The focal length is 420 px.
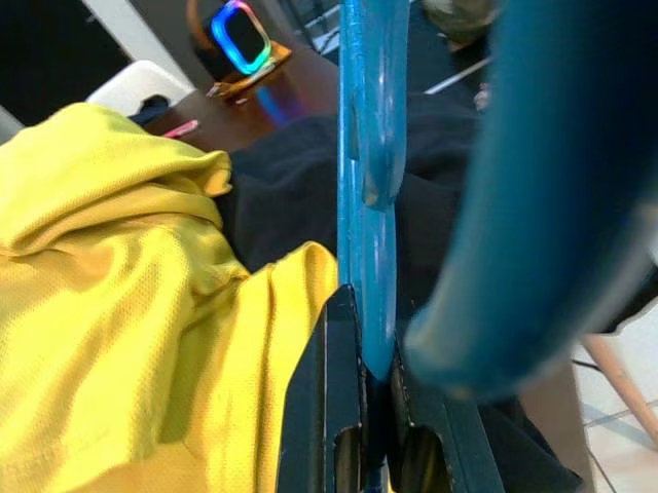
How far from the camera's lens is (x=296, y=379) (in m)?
0.074

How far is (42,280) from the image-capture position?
7.70 inches

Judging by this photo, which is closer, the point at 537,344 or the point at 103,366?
the point at 537,344

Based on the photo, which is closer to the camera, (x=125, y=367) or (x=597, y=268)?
(x=597, y=268)

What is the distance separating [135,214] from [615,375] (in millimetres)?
987

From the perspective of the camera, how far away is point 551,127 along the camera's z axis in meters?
0.038

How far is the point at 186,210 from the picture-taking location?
237mm

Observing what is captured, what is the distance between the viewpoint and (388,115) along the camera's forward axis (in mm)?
61

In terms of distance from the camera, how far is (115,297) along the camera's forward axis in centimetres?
19.5

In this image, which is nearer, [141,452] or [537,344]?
[537,344]

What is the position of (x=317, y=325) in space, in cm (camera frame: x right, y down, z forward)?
(-0.4, 1.8, 8.5)

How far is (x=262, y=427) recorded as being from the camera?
15.5 cm

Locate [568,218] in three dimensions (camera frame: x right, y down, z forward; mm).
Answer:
(22, -2, 42)

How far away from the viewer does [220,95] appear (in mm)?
659

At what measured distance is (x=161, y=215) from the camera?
0.227m

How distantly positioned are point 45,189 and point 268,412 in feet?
0.501

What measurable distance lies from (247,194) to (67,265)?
0.099 m

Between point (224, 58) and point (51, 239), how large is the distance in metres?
0.490

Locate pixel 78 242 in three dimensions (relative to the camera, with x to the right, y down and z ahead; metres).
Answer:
(-0.124, 0.004, 0.201)

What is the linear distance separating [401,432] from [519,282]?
1.35 inches

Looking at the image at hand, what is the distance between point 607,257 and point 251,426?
14.5cm
